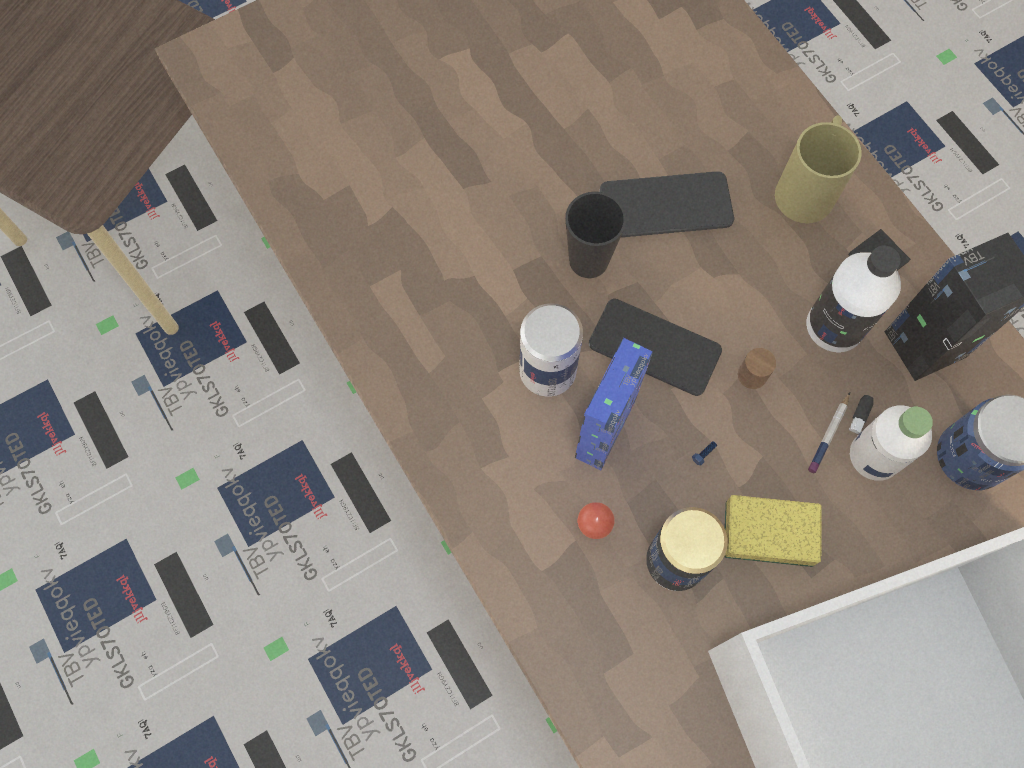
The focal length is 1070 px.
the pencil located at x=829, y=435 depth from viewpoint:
119.9 cm.
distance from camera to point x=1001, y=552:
105.7 cm.
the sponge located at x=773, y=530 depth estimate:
114.1 cm.
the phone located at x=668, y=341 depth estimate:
123.7 cm.
